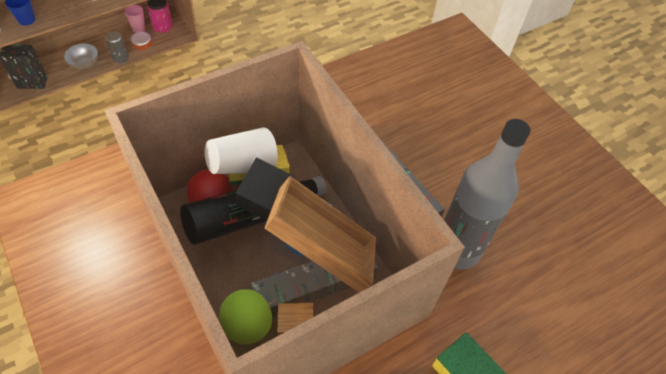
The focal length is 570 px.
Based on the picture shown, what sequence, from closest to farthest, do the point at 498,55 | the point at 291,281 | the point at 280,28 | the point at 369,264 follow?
the point at 369,264
the point at 291,281
the point at 498,55
the point at 280,28

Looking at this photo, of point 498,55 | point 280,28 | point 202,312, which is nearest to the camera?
point 202,312

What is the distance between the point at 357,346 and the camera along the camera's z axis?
765mm

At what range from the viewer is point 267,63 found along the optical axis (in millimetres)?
839

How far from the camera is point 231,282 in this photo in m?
0.866

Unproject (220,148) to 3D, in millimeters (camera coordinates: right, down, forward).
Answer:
(-154, -53, 779)

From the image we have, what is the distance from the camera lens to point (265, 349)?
1.942 feet

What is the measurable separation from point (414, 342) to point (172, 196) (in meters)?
0.453

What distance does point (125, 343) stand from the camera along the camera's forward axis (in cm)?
80.8

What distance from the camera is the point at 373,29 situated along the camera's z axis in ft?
8.607

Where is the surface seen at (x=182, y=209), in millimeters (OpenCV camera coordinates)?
(-218, 32, 824)

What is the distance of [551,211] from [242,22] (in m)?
1.979

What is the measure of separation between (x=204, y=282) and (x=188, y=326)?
0.069 m

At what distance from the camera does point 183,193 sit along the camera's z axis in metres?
0.950

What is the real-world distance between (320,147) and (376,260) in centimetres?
20.6

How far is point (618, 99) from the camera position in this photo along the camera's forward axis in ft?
8.052

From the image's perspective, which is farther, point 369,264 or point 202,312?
point 369,264

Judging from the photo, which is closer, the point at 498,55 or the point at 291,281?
the point at 291,281

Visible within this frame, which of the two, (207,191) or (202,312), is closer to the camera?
(202,312)

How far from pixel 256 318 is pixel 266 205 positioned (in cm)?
15.0

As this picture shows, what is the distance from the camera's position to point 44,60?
239.3 centimetres

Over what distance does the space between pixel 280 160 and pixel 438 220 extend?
11.91 inches

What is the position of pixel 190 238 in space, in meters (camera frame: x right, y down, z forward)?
(-0.208, 0.075, 0.830)
